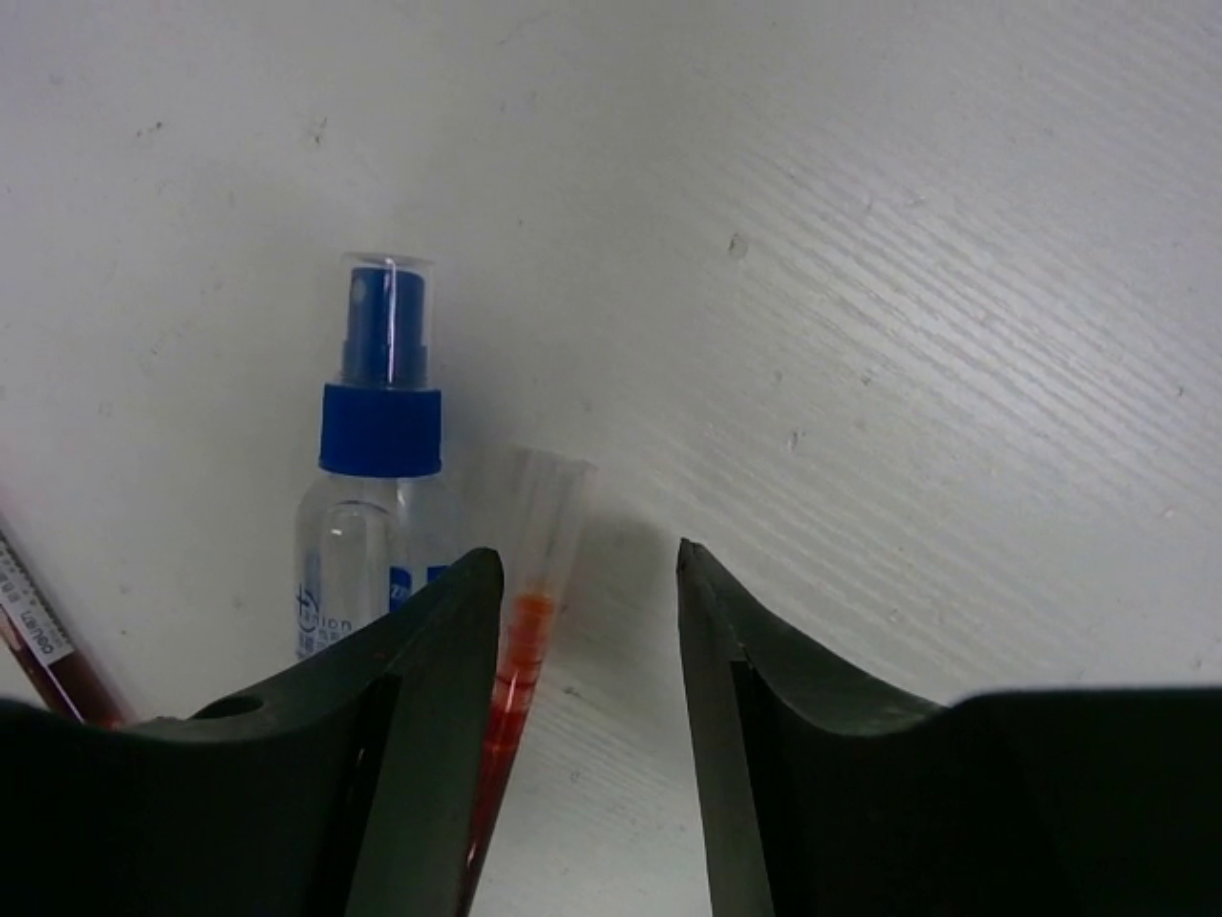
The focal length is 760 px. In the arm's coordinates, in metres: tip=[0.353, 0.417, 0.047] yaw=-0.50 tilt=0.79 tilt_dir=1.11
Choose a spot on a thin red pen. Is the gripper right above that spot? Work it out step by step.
Thin red pen: at (520, 574)
Going straight down, the gripper lands at: (593, 547)
Gap right in the picture ~ -0.015 m
Gap up in the picture ~ -0.005 m
Picture right, in the arm's axes = (cos(yaw), sin(yaw)) = (cos(-0.50), sin(-0.50)) = (0.878, -0.479)
Picture up, in the arm's axes = (-sin(yaw), cos(yaw)) = (0.479, 0.878)
Move = gap right * picture right + gap up * picture up = -0.015 * (0.878, -0.479) + (-0.005) * (0.479, 0.878) = (-0.016, 0.003) m
Target = tip + move = (0.353, 0.417) + (-0.016, 0.003) = (0.337, 0.420) m
Length of the move = sqrt((-0.016)**2 + 0.003**2) = 0.016 m
Lined up (within 0.02 m)? 0.016 < 0.02, so yes
